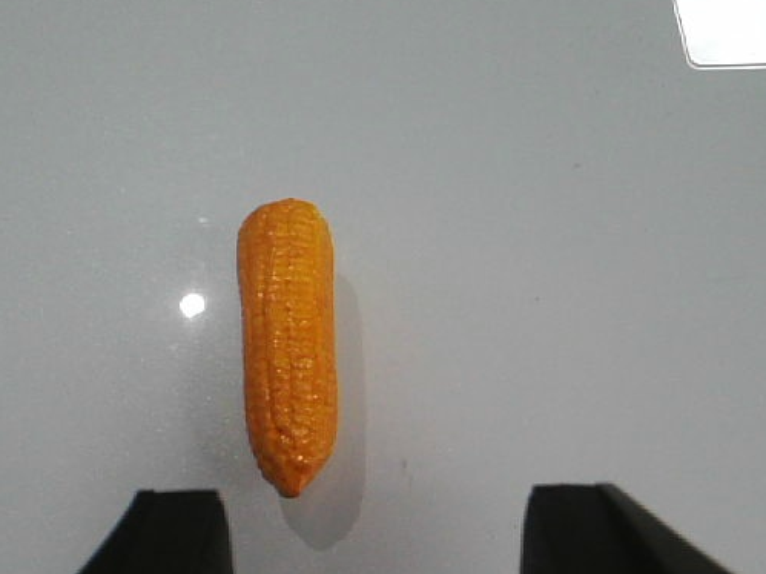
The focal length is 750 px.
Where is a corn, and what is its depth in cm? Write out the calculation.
Position in the image: (286, 258)
Endpoints: (283, 200), (293, 496)
Apparent size = √((293 - 283)² + (496 - 200)²) = 296 px
True size ≈ 13.2 cm
Distance = focal length · true size / apparent size = 750 · 13.2 / 296 = 33.4 cm
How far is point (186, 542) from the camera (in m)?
0.098
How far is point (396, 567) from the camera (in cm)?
30.9
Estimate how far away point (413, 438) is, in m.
0.333
